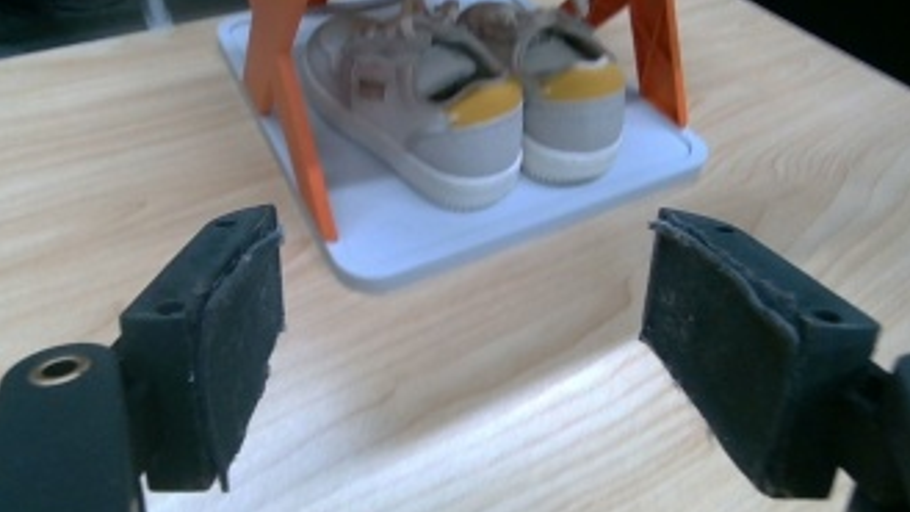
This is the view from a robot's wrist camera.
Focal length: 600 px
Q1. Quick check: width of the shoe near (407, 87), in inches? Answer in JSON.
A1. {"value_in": 3.1}

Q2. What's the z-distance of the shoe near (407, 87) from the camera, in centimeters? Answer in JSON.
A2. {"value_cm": 29.4}

